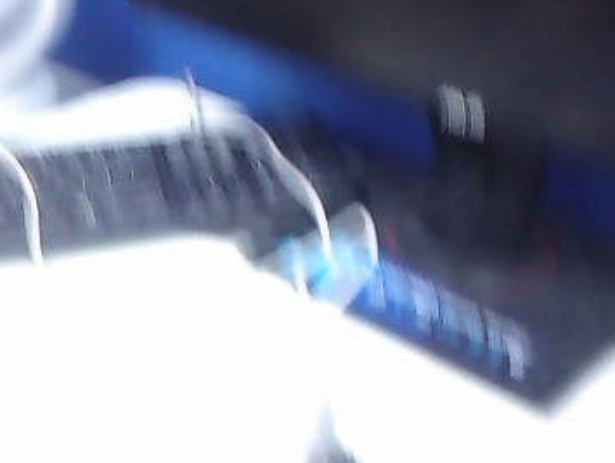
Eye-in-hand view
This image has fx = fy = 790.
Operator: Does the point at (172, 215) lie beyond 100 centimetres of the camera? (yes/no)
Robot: no
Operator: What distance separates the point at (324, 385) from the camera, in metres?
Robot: 0.463 metres
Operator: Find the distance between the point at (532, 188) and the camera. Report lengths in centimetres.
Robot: 53.6 centimetres
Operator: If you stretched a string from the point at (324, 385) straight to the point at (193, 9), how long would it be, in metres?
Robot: 0.303 metres
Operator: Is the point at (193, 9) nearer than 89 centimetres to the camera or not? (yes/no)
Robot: yes
